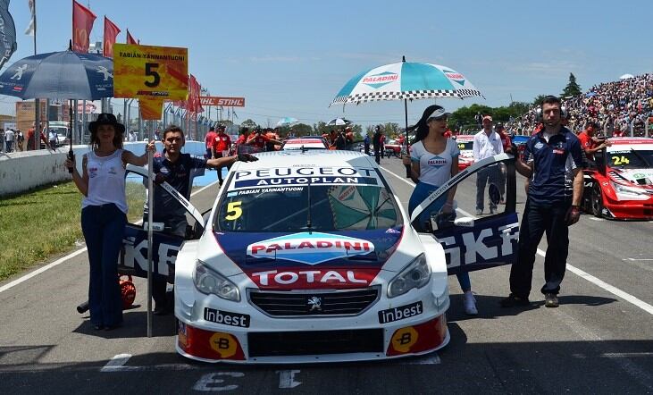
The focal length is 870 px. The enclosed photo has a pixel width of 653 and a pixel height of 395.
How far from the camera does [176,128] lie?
813cm

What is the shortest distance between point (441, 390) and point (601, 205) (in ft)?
37.1

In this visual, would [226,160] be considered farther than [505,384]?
Yes

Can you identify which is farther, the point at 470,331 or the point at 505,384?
the point at 470,331

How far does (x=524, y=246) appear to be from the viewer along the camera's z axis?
804 centimetres

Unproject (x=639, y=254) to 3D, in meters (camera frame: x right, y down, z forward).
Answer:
(4.08, 0.74, 11.37)

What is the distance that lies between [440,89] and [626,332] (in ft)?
11.9

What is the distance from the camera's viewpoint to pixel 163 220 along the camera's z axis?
7.95 meters

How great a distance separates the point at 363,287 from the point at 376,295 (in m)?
0.11

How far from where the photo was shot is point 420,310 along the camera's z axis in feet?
19.3

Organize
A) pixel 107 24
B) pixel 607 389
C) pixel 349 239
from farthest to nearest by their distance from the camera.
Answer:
pixel 107 24
pixel 349 239
pixel 607 389

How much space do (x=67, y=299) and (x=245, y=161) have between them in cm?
264

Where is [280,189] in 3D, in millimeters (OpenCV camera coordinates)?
(-375, -69, 7039)

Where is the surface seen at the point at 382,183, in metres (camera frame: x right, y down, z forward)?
(0.47, -0.12, 7.32)

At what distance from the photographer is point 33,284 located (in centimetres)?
990

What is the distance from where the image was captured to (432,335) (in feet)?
19.7

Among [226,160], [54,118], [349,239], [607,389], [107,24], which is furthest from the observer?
[54,118]

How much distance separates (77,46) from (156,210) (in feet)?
74.1

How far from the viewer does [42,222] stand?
1588 centimetres

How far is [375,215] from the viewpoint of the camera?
22.5ft

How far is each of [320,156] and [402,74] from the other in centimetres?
212

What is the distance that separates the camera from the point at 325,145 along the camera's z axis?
24.6m

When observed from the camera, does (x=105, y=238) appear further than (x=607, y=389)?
Yes
